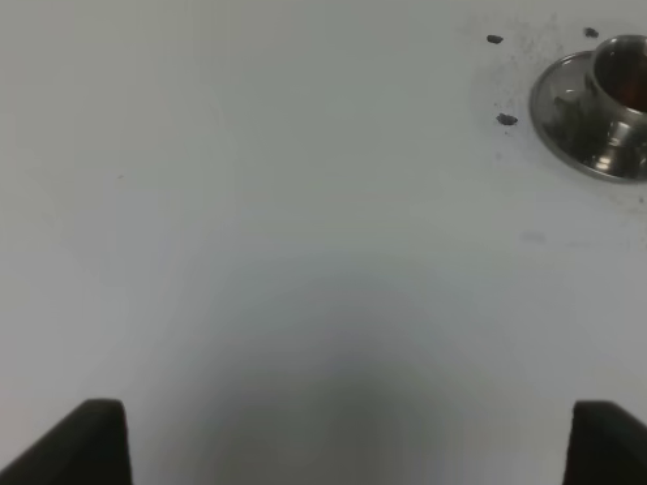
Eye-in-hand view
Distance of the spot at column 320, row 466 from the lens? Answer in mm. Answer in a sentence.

The scene depth at the spot at column 320, row 466 is 330 millimetres.

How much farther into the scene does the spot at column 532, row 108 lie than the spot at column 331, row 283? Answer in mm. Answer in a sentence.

The front-to-back separation from the spot at column 331, row 283 back to the spot at column 532, row 108 is 61 millimetres.

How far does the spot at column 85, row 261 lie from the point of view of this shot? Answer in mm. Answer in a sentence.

Along the camera's viewing axis, the spot at column 85, row 261 is 371 millimetres out.

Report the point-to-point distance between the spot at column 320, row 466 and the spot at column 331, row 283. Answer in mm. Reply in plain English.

Straight-line distance, the spot at column 320, row 466 to the spot at column 331, row 283: 85 millimetres.

